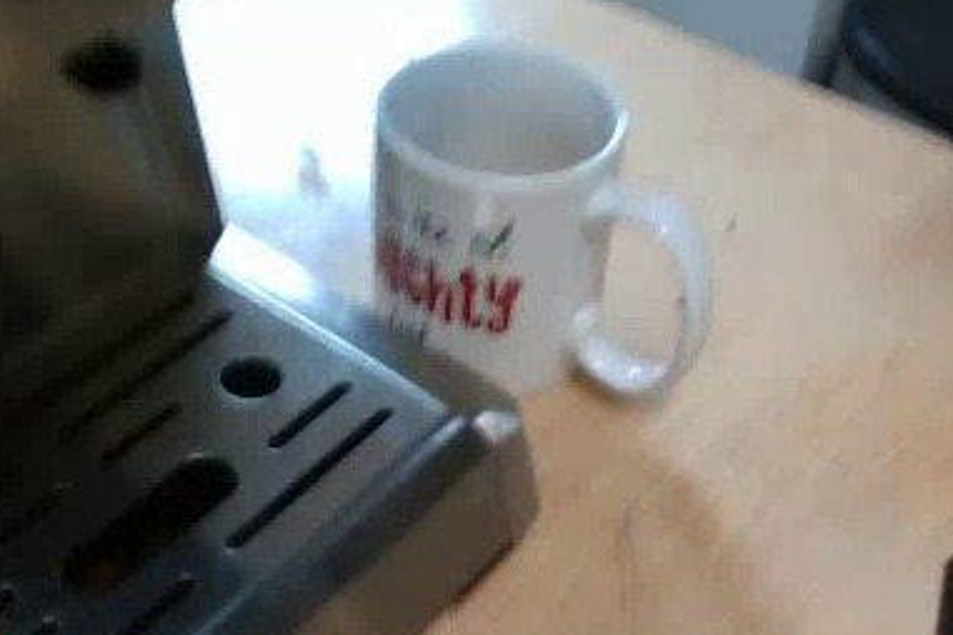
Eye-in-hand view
Does the espresso machine at (21, 493) have to shift right or left so it's in the horizontal middle of the photo?
right
With the gripper camera view in mind, would the white mug be wider than 20 cm?
no
Pretend the robot grabs the drip tray at (238, 498) and brings it to the white mug. Does the gripper carry it left or right in the frame?
right
Where is the white mug vertically in the frame compared to the espresso machine at (21, 493), up or down?
up
Within the camera frame, is the white mug situated up or down from the drip tray at (238, 498)?
up
